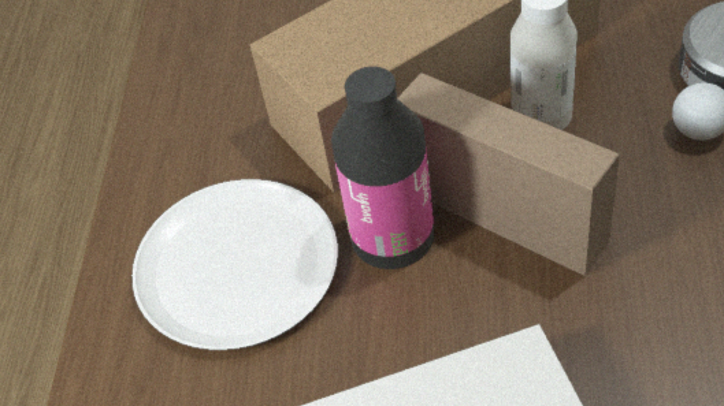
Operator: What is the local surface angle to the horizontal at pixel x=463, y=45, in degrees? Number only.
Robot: 90
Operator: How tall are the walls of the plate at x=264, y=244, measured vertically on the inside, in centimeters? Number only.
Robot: 0.8
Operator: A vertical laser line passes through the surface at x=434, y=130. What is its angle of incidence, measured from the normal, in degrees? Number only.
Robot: 89
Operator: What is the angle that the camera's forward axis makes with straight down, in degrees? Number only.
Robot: 40
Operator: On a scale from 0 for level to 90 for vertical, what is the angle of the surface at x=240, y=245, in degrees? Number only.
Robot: 0
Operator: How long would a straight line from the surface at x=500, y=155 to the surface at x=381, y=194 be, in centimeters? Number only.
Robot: 7.8
